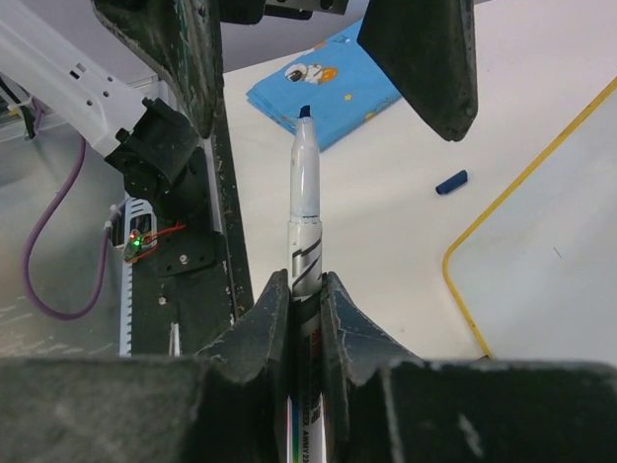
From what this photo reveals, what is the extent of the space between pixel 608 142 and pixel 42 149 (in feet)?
2.422

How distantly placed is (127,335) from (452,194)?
39.9 centimetres

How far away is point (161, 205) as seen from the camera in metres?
0.496

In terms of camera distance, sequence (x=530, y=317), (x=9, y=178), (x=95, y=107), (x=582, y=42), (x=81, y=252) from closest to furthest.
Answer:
(x=530, y=317)
(x=95, y=107)
(x=81, y=252)
(x=582, y=42)
(x=9, y=178)

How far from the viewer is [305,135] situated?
0.120m

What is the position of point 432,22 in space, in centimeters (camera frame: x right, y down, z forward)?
(4.1, -6.9, 14.0)

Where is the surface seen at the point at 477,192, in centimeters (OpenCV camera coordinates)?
(19.6, -4.5, 49.3)

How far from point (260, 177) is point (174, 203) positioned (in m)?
0.121

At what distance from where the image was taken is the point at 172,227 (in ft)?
1.710

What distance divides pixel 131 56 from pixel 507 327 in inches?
26.87

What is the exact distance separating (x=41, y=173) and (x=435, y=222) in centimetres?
57.4

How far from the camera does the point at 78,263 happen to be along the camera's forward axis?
53.6 cm

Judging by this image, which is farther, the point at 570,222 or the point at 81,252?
the point at 81,252

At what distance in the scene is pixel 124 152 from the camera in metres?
0.421

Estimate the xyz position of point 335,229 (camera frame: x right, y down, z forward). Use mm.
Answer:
(31, -2, 501)

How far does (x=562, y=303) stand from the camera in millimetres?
319

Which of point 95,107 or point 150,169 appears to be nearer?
point 95,107

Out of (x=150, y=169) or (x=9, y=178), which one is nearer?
(x=150, y=169)

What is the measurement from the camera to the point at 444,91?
0.138 meters

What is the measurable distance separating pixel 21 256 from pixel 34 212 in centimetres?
7.2

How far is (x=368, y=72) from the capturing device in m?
0.624

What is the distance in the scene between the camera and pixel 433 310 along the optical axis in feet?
1.401

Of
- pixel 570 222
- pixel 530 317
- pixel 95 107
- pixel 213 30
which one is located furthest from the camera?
pixel 95 107
